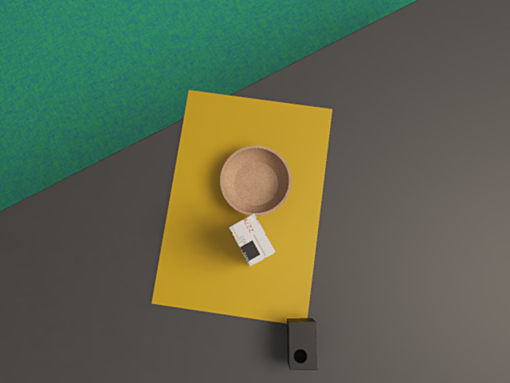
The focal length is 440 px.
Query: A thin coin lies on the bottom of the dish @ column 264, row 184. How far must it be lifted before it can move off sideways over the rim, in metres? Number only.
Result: 0.031
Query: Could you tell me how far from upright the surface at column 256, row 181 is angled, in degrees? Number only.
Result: 90
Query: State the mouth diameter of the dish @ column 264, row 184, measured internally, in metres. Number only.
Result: 0.111
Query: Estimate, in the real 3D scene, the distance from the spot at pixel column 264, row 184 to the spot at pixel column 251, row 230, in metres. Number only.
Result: 0.140
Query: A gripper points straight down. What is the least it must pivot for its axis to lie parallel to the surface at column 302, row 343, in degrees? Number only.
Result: 90
